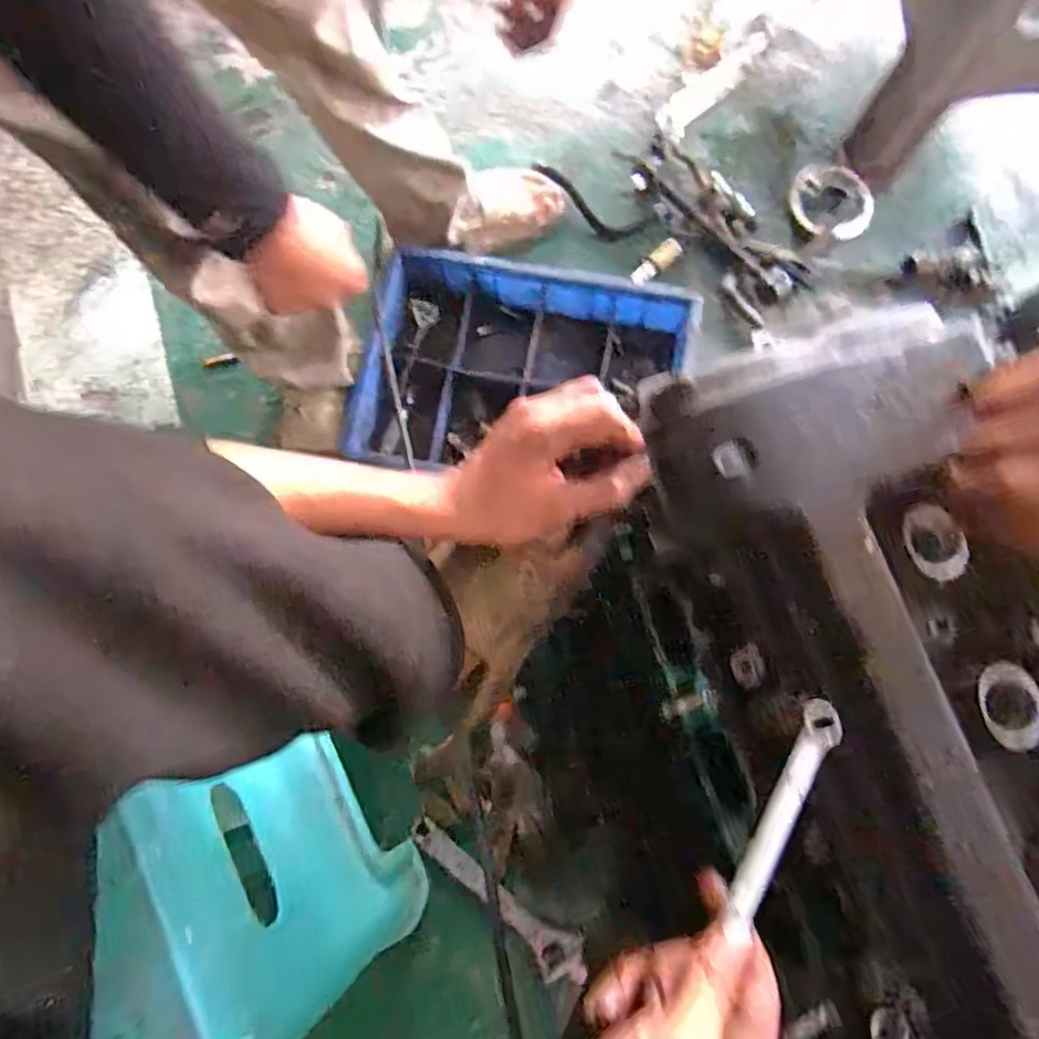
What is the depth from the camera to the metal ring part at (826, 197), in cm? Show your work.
Opposite edges: (787, 202), (875, 202)
Real size across the line of sight ≈ 13.6 cm
Size in pixels = 875 − 787 = 88 px
Focal length ≈ 680 px
Depth = focal length × real size / size in pixels = 680 × 13.6 / 88 = 105.1 cm
